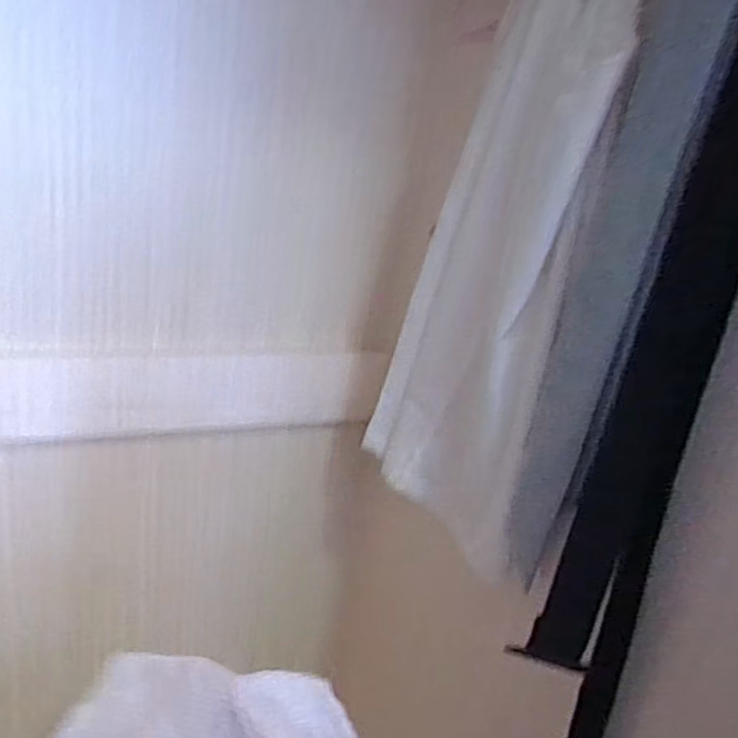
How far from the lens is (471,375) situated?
59.3 centimetres

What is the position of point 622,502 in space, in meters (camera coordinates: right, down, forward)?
(0.174, 0.095, 0.479)

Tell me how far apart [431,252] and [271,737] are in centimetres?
42.9

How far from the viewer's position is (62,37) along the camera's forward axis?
530 mm

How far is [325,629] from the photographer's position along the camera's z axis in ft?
2.85

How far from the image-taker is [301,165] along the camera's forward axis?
67.7 centimetres

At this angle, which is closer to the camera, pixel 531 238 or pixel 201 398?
pixel 531 238

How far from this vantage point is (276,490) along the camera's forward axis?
77.0cm

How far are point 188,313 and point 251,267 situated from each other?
80 mm

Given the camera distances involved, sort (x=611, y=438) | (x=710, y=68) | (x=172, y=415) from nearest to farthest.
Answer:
(x=710, y=68)
(x=611, y=438)
(x=172, y=415)

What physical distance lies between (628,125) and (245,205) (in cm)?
34.2

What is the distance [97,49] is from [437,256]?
1.086ft

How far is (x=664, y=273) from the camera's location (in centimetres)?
45.1

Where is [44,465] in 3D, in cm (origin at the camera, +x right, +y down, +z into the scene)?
(-31.9, 9.4, 61.3)

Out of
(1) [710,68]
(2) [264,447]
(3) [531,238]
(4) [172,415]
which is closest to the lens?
(1) [710,68]

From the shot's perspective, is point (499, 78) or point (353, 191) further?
point (353, 191)

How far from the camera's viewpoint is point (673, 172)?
44.1 cm

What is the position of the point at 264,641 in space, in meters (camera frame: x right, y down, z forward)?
(-0.136, 0.357, 0.827)

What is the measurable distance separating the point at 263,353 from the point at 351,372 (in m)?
0.11

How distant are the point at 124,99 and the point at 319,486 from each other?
1.490 feet

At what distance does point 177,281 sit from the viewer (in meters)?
0.64

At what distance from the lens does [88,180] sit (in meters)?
0.57

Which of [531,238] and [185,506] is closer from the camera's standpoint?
[531,238]
